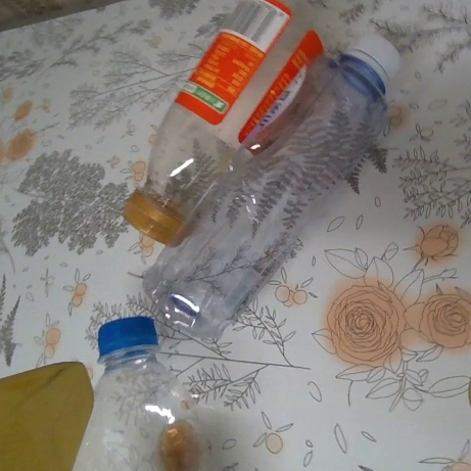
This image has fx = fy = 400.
Query: Which way, left or right, should the blue-capped bottle at pixel column 134, row 390 be dragged across the image to reach the orange-labelled bottle at pixel column 242, row 57?
Result: right
Query: Judging by the image, which way, down or up, should the blue-capped bottle at pixel column 134, row 390 go to reach the orange-labelled bottle at pixel column 242, row 57?
Result: up
Query: If the gripper moves 0.11 m straight forward, do its fingertips overshoot the position level with the blue-capped bottle at pixel column 134, row 390?
Result: Yes
